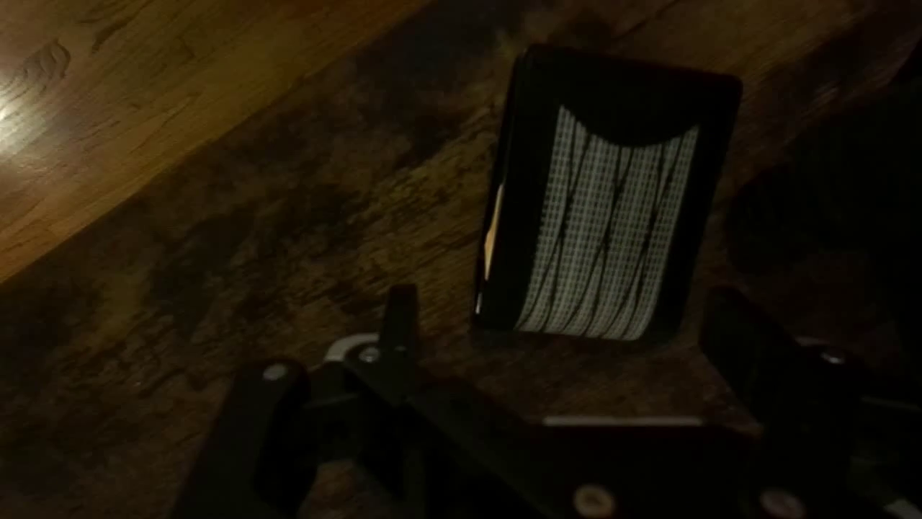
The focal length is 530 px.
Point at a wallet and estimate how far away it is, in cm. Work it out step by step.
Position in the image: (609, 223)
Edge pixels: (579, 337), (630, 59)
Apparent span = sqrt((630 - 579)^2 + (337 - 59)^2) = 283 px
Actual span ≈ 11.2 cm
Depth = focal length * actual span / apparent span = 530 * 11.2 / 283 = 21.0 cm
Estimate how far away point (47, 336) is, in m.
0.235
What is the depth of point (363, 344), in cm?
11.8
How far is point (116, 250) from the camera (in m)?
0.225
